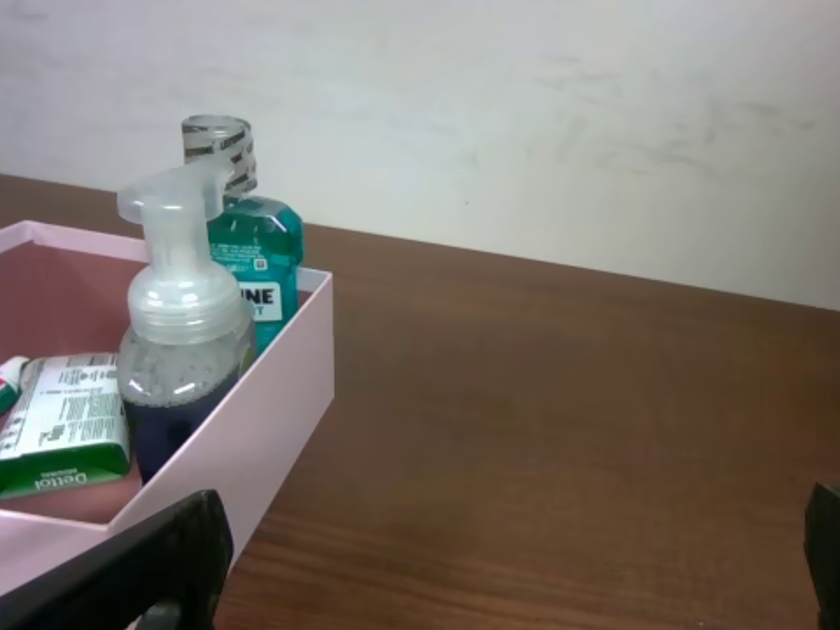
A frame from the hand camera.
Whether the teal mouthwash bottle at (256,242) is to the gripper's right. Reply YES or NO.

NO

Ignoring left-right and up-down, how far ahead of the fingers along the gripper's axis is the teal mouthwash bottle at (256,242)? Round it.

About 21 cm

